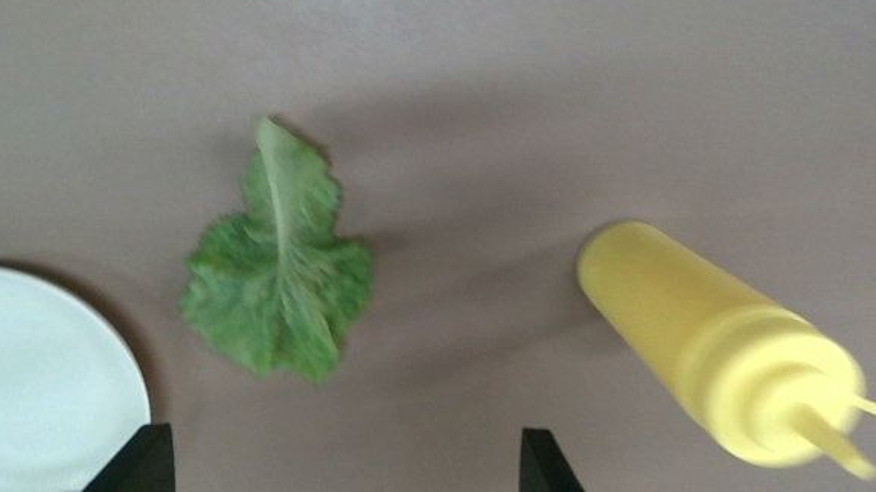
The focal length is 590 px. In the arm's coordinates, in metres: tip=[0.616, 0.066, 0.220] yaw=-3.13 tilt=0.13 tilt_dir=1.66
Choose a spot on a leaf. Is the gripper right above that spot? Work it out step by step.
Leaf: at (274, 293)
Spot straight below the gripper: (368, 233)
Gap right in the picture ≈ -0.059 m
Gap up in the picture ≈ -0.034 m
Picture right, in the arm's axes = (cos(yaw), sin(yaw)) = (cos(-3.13), sin(-3.13)) = (-1.000, -0.012)
Picture up, in the arm's axes = (-sin(yaw), cos(yaw)) = (0.012, -1.000)
Move = gap right × picture right + gap up × picture up = -0.059 × (-1.000, -0.012) + (-0.034) × (0.012, -1.000) = (0.059, 0.035) m
Goal = tip + move = (0.616, 0.066) + (0.059, 0.035) = (0.675, 0.101) m
Length of the move = √(0.059² + 0.035²) = 0.069 m
Lined up (within 0.02 m)? 0.069 ≥ 0.02, so no
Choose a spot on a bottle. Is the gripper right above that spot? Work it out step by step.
Bottle: at (773, 389)
Spot straight below the gripper: (368, 233)
Gap right in the picture ≈ 0.161 m
Gap up in the picture ≈ -0.022 m
Picture right, in the arm's axes = (cos(yaw), sin(yaw)) = (cos(-3.13), sin(-3.13)) = (-1.000, -0.012)
Picture up, in the arm's axes = (-sin(yaw), cos(yaw)) = (0.012, -1.000)
Move = gap right × picture right + gap up × picture up = 0.161 × (-1.000, -0.012) + (-0.022) × (0.012, -1.000) = (-0.161, 0.020) m
Goal = tip + move = (0.616, 0.066) + (-0.161, 0.020) = (0.455, 0.086) m
Length of the move = √((-0.161)² + 0.020²) = 0.162 m
Lined up (within 0.02 m)? 0.162 ≥ 0.02, so no
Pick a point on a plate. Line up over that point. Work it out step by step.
Plate: at (25, 393)
Spot straight below the gripper: (368, 233)
Gap right in the picture ≈ -0.240 m
Gap up in the picture ≈ -0.110 m
Picture right, in the arm's axes = (cos(yaw), sin(yaw)) = (cos(-3.13), sin(-3.13)) = (-1.000, -0.012)
Picture up, in the arm's axes = (-sin(yaw), cos(yaw)) = (0.012, -1.000)
Move = gap right × picture right + gap up × picture up = -0.240 × (-1.000, -0.012) + (-0.110) × (0.012, -1.000) = (0.239, 0.113) m
Goal = tip + move = (0.616, 0.066) + (0.239, 0.113) = (0.855, 0.179) m
Length of the move = √(0.239² + 0.113²) = 0.264 m
Lined up already (within 0.02 m)? 0.264 ≥ 0.02, so no
